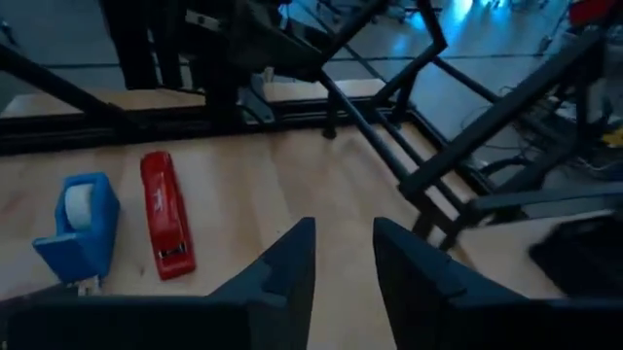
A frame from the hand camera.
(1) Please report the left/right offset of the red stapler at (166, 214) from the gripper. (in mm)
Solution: 169 left
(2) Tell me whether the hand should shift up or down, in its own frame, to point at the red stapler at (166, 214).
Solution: down
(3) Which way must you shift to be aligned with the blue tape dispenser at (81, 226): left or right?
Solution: left
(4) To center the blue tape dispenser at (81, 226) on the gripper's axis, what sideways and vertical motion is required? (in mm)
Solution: 248 left, then 105 down
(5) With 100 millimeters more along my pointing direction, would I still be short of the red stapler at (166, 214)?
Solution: Yes
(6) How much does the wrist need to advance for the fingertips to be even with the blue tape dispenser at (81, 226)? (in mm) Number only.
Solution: 185
